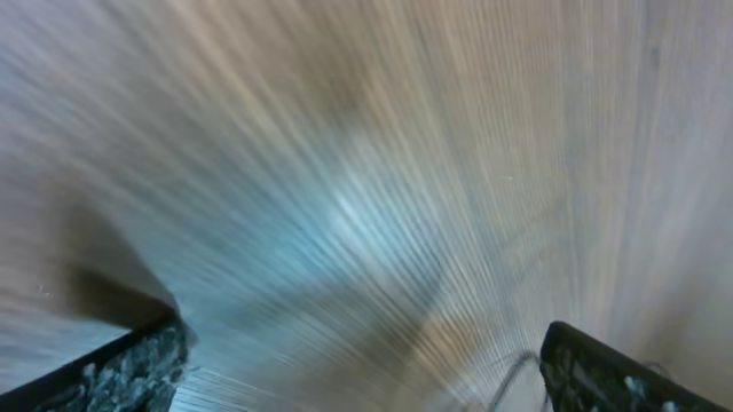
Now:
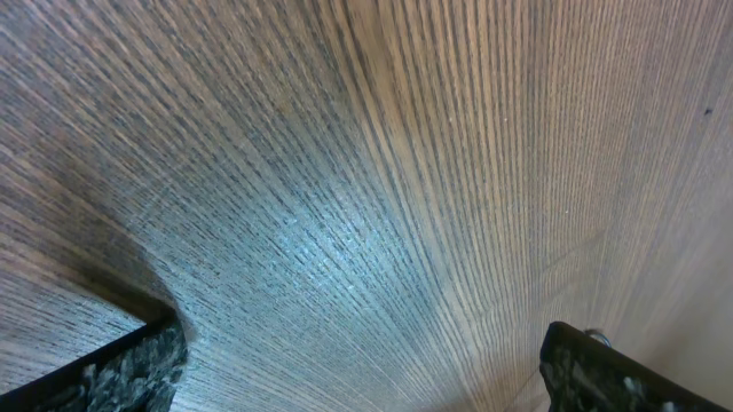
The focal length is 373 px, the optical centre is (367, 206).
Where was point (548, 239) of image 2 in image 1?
[496, 213]
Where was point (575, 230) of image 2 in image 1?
[528, 199]
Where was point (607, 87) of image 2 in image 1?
[520, 28]
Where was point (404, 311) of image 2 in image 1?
[336, 312]
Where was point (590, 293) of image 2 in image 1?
[568, 267]
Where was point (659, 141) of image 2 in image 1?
[604, 89]
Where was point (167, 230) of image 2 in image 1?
moved
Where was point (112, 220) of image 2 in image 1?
moved
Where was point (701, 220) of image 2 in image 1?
[679, 175]
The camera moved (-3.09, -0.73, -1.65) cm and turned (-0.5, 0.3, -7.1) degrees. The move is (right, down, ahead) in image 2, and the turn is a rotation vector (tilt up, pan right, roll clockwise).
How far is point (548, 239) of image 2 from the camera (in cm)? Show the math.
Match in image 1: (496, 213)
Lens distortion: small
Corrected for the turn = (496, 213) rotated by (0.5, -0.3, 7.1) degrees = (492, 225)
Disparity in x = 492 - 548 = -56 px
Pixels from centre = 492 - 367 = 125 px
Depth = (focal length * move right - pixels from centre * move ahead) / disparity = (373 * (-3.09) - 125 * (-1.65)) / (-56) = (-1152.57 - (-206.25)) / (-56) = -946.32 / (-56) = 16.9 cm
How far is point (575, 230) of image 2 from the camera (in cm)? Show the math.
Match in image 1: (528, 199)
Lens distortion: small
Corrected for the turn = (528, 199) rotated by (0.5, -0.3, 7.1) degrees = (526, 216)
Disparity in x = 526 - 575 = -49 px
Pixels from centre = 526 - 367 = 159 px
Depth = (focal length * move right - pixels from centre * move ahead) / disparity = (373 * (-3.09) - 159 * (-1.65)) / (-49) = (-1152.57 - (-262.35)) / (-49) = -890.22 / (-49) = 18.2 cm
